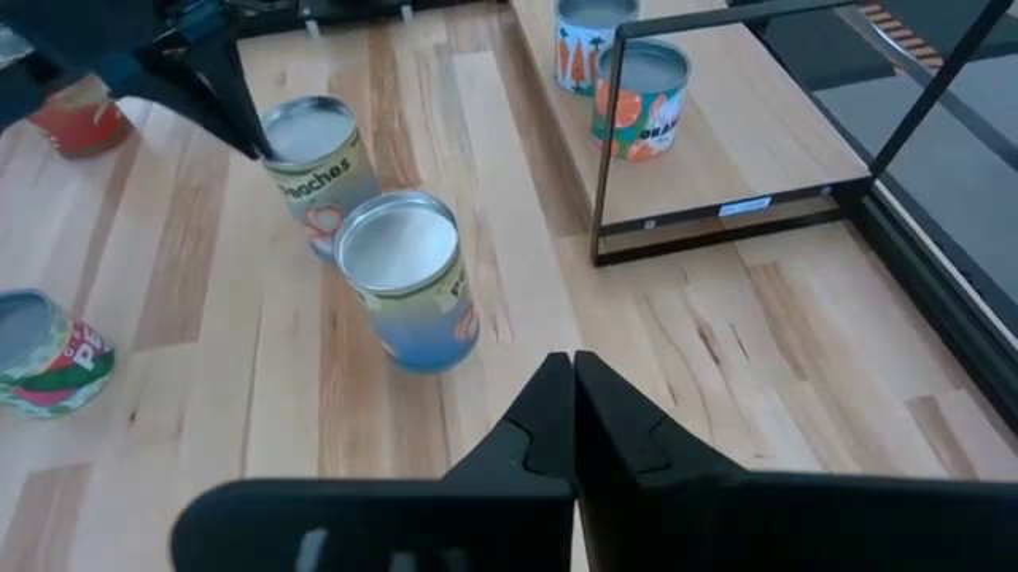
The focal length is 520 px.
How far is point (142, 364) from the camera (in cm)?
35.2
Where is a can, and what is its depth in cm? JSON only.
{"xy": [398, 237], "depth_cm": 28.4}
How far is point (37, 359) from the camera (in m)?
0.302
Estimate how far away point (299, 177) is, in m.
0.324
